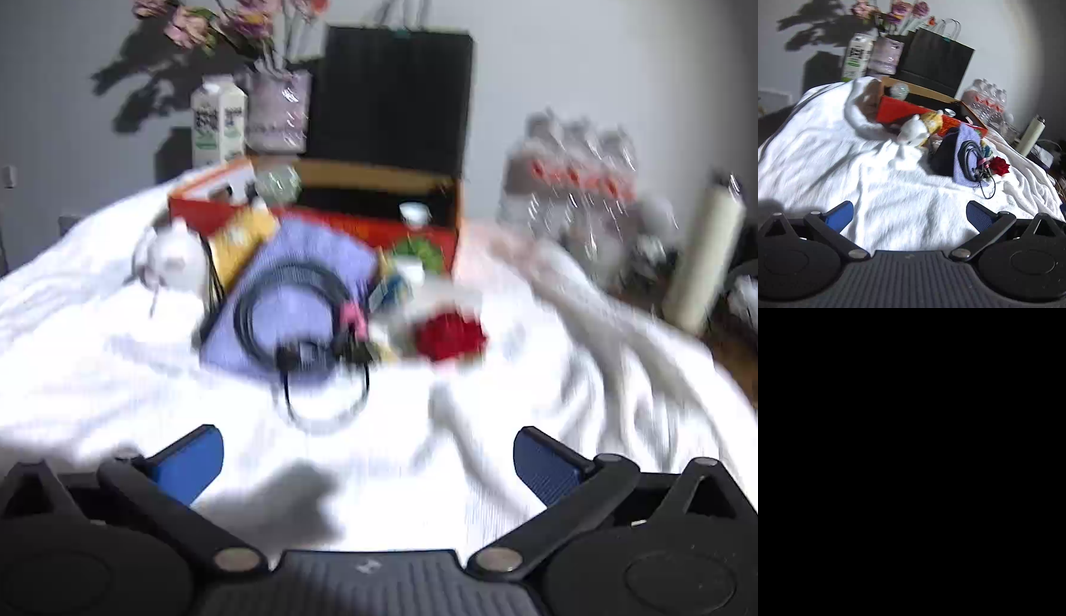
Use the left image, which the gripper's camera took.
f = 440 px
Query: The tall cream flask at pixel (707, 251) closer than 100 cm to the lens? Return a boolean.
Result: True
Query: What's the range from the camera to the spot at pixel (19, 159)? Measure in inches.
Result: 44.6 in.
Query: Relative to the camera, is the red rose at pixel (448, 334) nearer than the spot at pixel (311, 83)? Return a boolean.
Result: True
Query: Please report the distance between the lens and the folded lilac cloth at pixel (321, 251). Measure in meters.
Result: 0.350 m.
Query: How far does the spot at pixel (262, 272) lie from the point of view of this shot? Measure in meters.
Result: 0.335 m.
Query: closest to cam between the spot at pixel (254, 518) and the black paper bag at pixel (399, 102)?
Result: The spot at pixel (254, 518).
